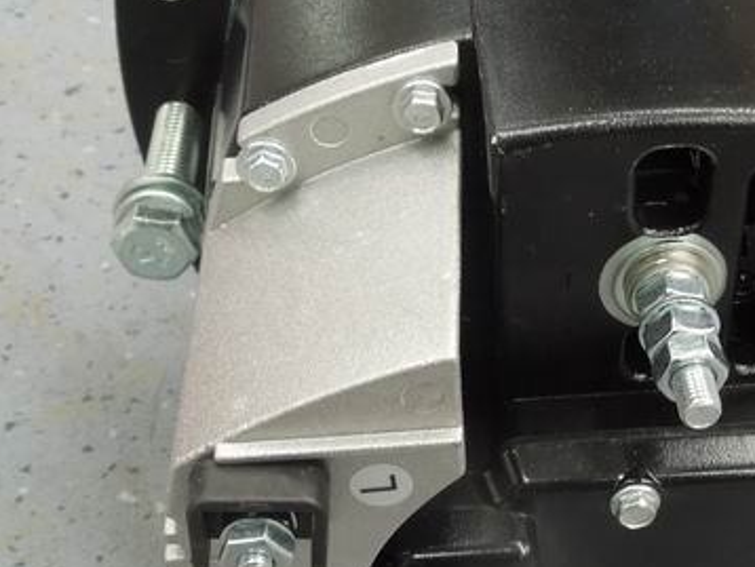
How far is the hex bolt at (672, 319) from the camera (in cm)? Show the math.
Edges: (684, 233), (691, 429)
Physical size ~ 3.8 cm
Size in pixels = sqrt((691 - 684)**2 + (429 - 233)**2) = 196 px
Focal length ~ 1220 px
Depth = focal length * physical size / size in pixels = 1220 * 3.8 / 196 = 23.7 cm
